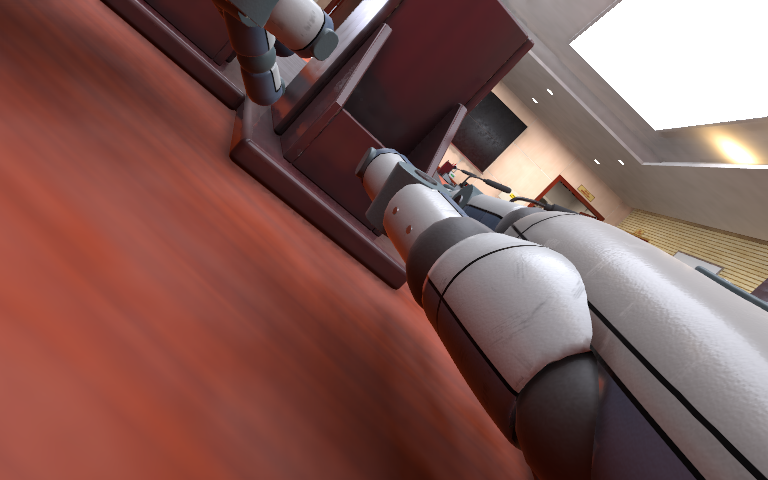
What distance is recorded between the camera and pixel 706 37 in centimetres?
423.1

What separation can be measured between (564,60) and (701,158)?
2.083m

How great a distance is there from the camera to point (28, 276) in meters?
0.089

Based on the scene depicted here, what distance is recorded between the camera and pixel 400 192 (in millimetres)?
141

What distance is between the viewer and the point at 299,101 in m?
0.274

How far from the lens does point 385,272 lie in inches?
10.22

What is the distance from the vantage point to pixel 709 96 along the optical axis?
4.947 m

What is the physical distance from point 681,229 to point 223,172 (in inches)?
350.08

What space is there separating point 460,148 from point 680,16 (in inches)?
234.01

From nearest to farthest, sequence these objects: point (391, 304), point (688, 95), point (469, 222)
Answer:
point (469, 222) → point (391, 304) → point (688, 95)

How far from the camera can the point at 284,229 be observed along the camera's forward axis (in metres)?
0.211

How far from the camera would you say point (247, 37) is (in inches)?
7.56

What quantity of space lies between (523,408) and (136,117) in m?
0.155

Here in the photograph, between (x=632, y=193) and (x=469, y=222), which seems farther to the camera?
(x=632, y=193)

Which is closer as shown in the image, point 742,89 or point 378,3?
point 378,3

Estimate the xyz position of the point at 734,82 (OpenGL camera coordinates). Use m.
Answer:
(2.710, 1.218, -4.435)

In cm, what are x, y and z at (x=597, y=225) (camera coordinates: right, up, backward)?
(4.0, 0.3, -10.9)

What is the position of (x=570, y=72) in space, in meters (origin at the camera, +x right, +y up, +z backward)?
(2.422, 2.175, -7.448)

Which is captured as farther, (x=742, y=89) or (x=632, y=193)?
(x=632, y=193)

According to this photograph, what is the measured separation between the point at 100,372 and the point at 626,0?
214.59 inches

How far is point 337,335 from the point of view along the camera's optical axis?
0.168 metres

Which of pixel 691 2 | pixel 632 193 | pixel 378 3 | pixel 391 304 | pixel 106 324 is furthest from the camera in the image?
pixel 632 193

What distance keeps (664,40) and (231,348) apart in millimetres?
5484
